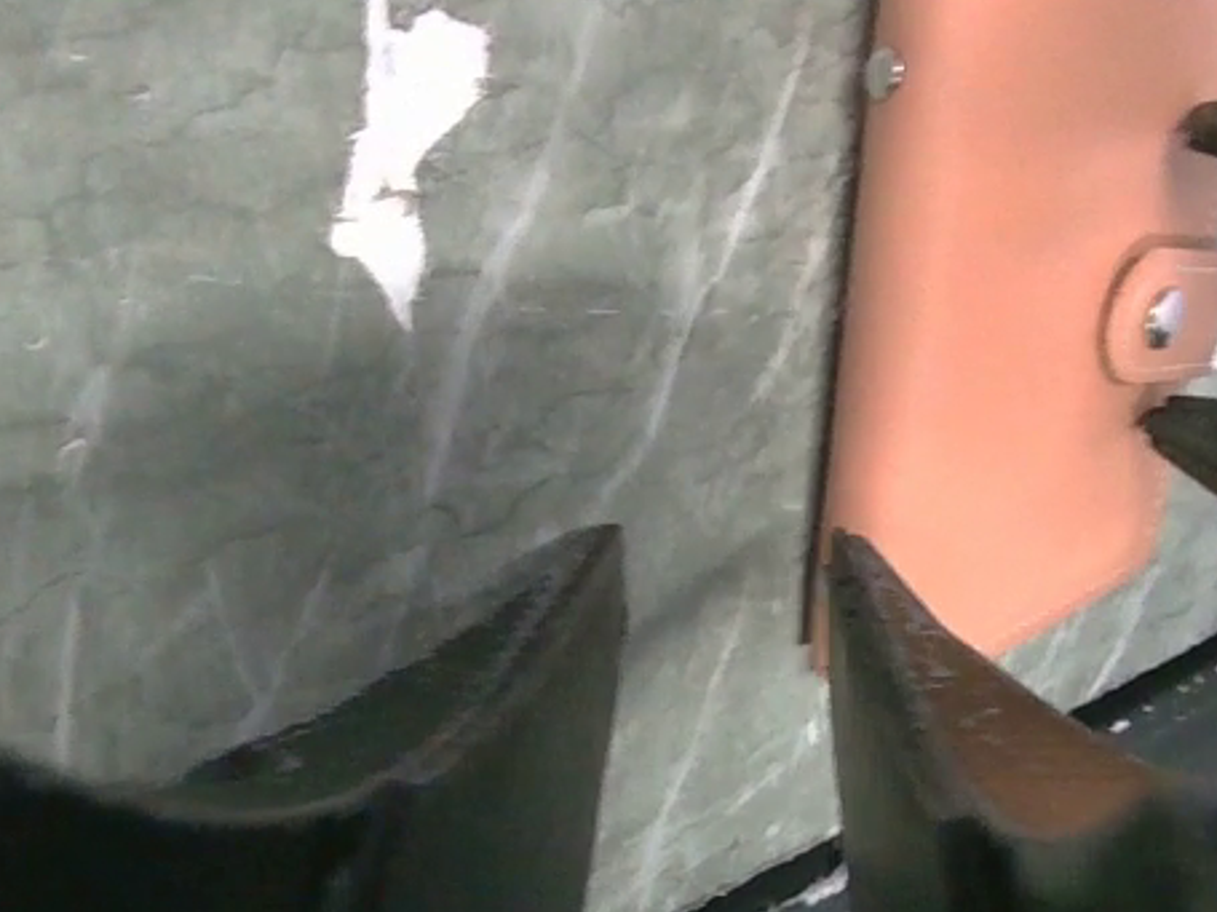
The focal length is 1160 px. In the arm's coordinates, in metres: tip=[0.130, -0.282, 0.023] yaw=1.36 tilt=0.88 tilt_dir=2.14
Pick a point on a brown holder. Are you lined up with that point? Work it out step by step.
Brown holder: pixel (1041, 207)
Where the gripper would land if it went straight down: (667, 524)
Offset right in the image ≈ 0.048 m
Offset up in the image ≈ 0.041 m
Image right, in the arm's axes = (cos(yaw), sin(yaw)) = (cos(1.36), sin(1.36)) = (0.209, 0.978)
Image up, in the arm's axes = (-sin(yaw), cos(yaw)) = (-0.978, 0.209)
Move = offset right * image right + offset up * image up = 0.048 * (0.209, 0.978) + 0.041 * (-0.978, 0.209) = (-0.030, 0.056) m
Target = tip + move = (0.130, -0.282) + (-0.030, 0.056) = (0.100, -0.226) m
Distance to move = sqrt((-0.030)^2 + 0.056^2) = 0.064 m
Lined up (within 0.02 m)? 0.064 >= 0.02, so no
